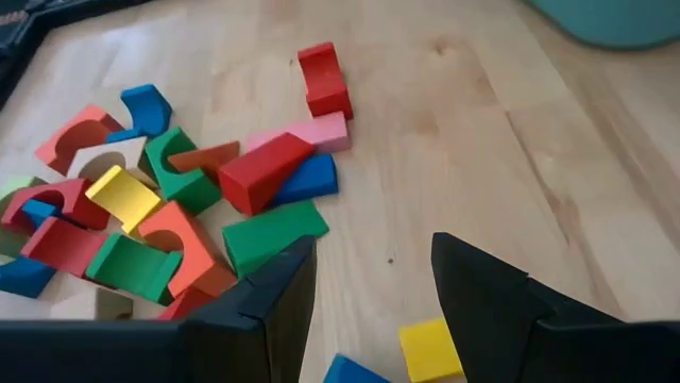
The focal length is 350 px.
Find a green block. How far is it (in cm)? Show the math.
Pixel: (258, 237)
Endpoints: (229, 254), (315, 209)
Size in the image = √((315 − 229)² + (254 − 209)²) = 97 px
Real size ≈ 6.0 cm
Distance from the camera = focal length × real size ÷ size in the image = 350 × 6.0 ÷ 97 = 21.6 cm
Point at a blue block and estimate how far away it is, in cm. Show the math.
Pixel: (312, 182)
Endpoints: (299, 166), (306, 198)
Size in the image = √((306 − 299)² + (198 − 166)²) = 33 px
Real size ≈ 2.2 cm
Distance from the camera = focal length × real size ÷ size in the image = 350 × 2.2 ÷ 33 = 23.3 cm
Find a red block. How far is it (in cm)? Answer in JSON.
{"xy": [253, 176], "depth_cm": 21.2}
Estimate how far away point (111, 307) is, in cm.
20.4
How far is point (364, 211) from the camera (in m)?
0.22
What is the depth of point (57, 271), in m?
0.25
